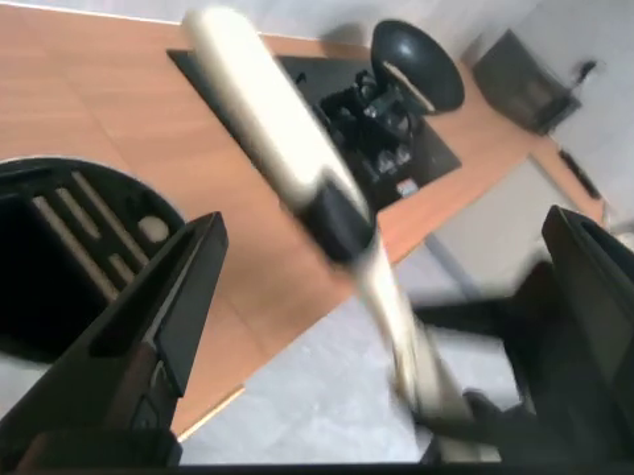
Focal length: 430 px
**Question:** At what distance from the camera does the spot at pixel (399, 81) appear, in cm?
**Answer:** Approximately 91.9 cm.

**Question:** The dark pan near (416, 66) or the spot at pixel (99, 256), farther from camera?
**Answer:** The dark pan near (416, 66), it's more distant.

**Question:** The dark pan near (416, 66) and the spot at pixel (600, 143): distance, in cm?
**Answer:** Somewhere around 109.5 cm.

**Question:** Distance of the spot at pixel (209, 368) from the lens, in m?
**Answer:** The spot at pixel (209, 368) sits about 0.474 m away.

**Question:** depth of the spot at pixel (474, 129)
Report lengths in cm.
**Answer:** Roughly 129.8 cm.

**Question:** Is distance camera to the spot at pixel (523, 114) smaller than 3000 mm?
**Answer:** yes

